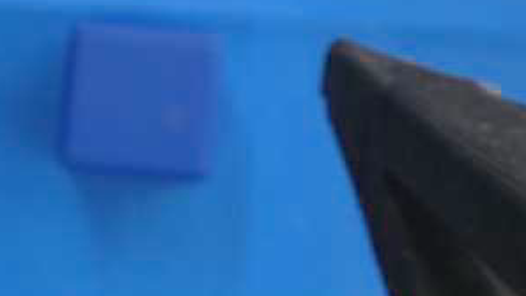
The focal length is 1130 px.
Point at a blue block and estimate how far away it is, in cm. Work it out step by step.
Location: (137, 100)
Endpoints: (61, 95), (220, 104)
Span in pixels = √((220 − 61)² + (104 − 95)²) = 159 px
Real span ≈ 4.1 cm
Depth = focal length × real span ÷ span in pixels = 1130 × 4.1 ÷ 159 = 29.1 cm
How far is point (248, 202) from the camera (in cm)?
32.5
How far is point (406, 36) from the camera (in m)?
0.331
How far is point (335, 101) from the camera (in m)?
0.159
